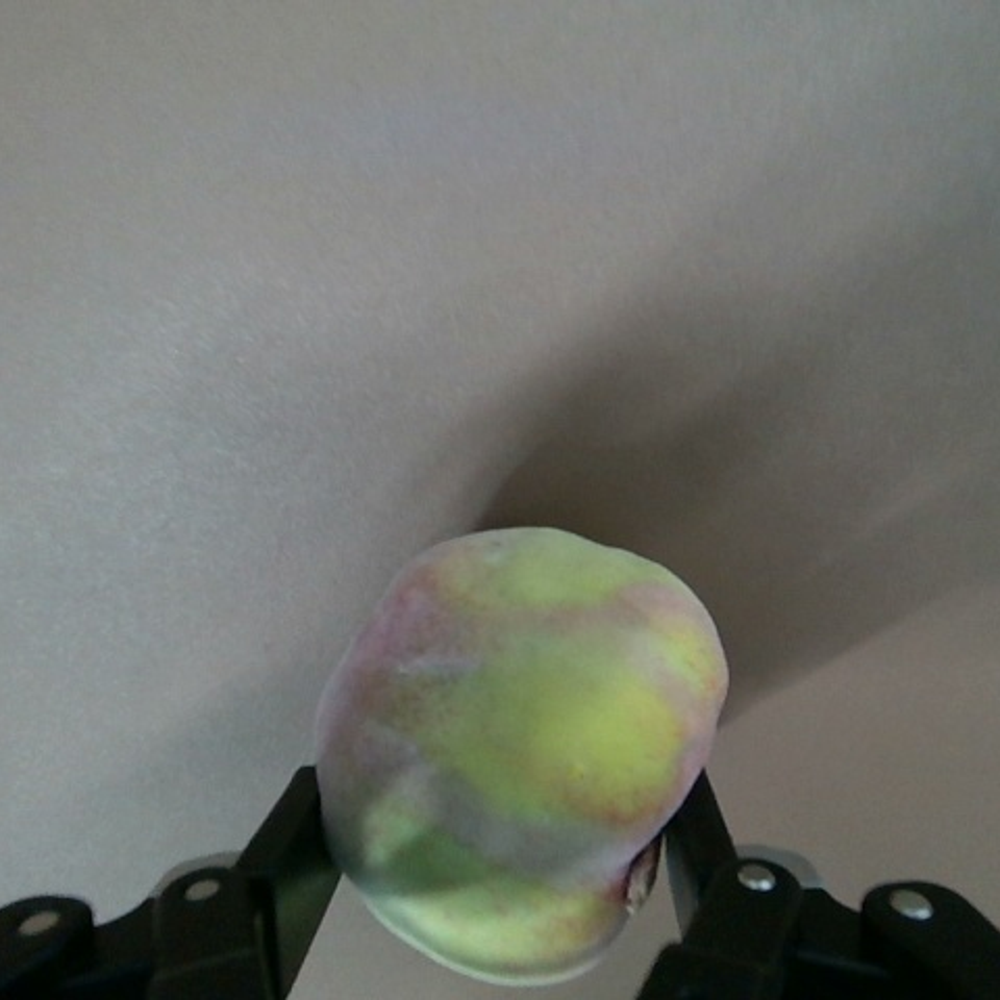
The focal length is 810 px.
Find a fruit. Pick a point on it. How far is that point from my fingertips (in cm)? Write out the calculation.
Where the fingertips would meet: at (501, 797), depth ~ 16.4 cm
Fruit: at (519, 707), depth ~ 12.2 cm
Ahead = object depth - fingertip depth = 12.2 - 16.4 = -4.2 cm
Right of the fingertips ~ 0.5 cm
Down from the fingertips ~ -2.9 cm
Total distance = sqrt(ahead**2 + right**2 + down**2) = sqrt((-4.2)**2 + 0.5**2 + (-2.9)**2) = 5.1 cm
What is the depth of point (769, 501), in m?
0.166
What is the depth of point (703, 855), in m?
0.122
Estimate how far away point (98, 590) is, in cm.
19.0
